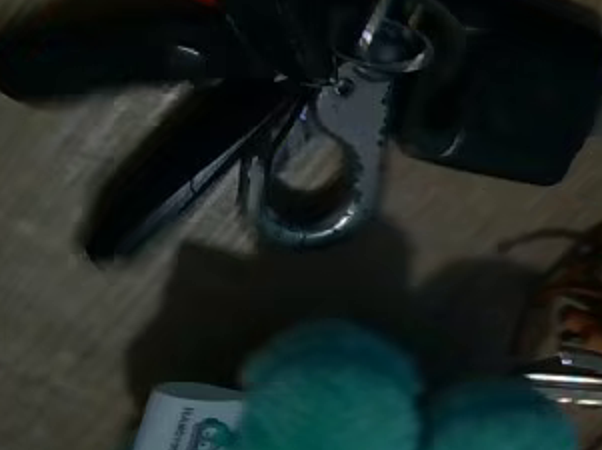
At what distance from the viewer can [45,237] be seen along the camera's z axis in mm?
148

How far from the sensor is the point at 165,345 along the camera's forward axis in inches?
6.36

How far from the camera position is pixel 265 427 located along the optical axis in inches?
5.18

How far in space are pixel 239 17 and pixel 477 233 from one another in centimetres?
7.9

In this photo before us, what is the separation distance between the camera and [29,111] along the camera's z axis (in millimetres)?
136

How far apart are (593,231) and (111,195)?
0.093 meters

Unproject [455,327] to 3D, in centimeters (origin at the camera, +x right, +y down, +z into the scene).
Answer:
(3.2, 2.1, 16.4)

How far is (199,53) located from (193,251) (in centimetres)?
4.1

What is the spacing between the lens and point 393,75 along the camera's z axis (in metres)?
0.130

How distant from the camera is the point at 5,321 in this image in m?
0.156

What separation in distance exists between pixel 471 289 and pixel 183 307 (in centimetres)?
5.7

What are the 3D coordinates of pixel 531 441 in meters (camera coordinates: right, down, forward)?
(0.041, 0.038, 0.138)

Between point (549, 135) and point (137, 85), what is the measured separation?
69 millimetres

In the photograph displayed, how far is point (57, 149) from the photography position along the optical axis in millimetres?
139

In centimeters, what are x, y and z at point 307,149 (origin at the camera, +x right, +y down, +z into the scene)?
(0.1, -1.3, 14.2)

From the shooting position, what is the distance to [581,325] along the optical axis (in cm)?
15.2

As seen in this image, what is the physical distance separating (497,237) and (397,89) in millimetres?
41

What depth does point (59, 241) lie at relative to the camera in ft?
0.486
